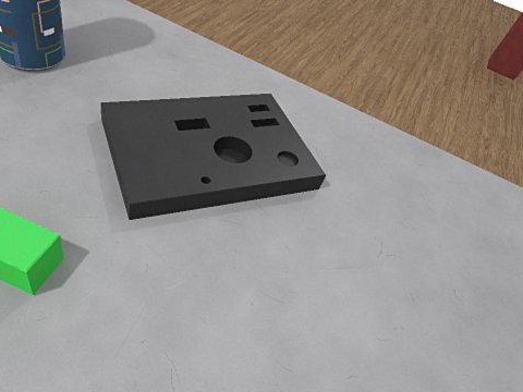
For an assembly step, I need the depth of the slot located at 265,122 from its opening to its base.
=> Approx. 7 mm.
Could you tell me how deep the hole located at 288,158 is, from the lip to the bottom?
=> Approx. 4 mm.
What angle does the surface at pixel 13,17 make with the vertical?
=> Approx. 0 degrees.
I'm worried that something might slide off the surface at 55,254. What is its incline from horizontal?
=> Approx. 90 degrees.
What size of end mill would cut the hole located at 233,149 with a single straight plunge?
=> Approx. 30 mm.
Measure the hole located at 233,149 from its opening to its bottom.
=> Approx. 13 mm.
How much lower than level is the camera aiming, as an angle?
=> Approx. 45 degrees.
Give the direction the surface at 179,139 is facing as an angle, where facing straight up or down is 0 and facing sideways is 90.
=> Approx. 0 degrees.
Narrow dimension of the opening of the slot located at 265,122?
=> Approx. 9 mm.
